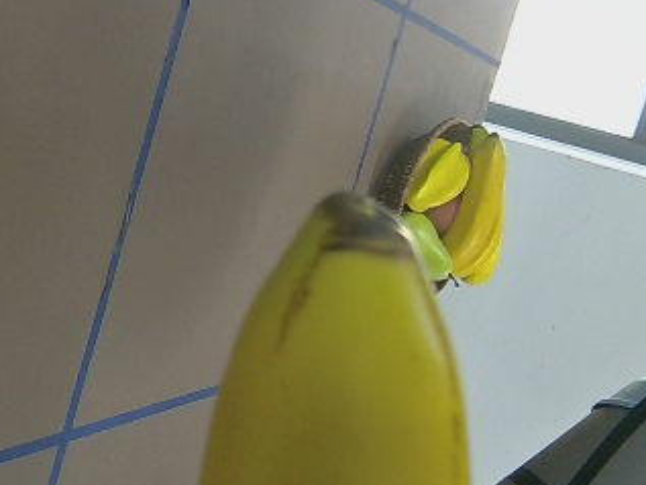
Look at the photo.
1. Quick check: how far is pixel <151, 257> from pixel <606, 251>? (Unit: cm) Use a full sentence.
Pixel <151, 257> and pixel <606, 251> are 185.4 cm apart.
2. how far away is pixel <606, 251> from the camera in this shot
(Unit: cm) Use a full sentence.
The camera is separated from pixel <606, 251> by 238.3 cm.
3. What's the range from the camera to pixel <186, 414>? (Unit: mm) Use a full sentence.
Along the camera's viewing axis, pixel <186, 414> is 856 mm out.
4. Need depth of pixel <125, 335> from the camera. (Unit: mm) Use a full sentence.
From the lens, pixel <125, 335> is about 719 mm away.
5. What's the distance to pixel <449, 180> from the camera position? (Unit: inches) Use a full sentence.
From the viewpoint of this photo, pixel <449, 180> is 43.5 in away.
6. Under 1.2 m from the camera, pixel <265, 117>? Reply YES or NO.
YES
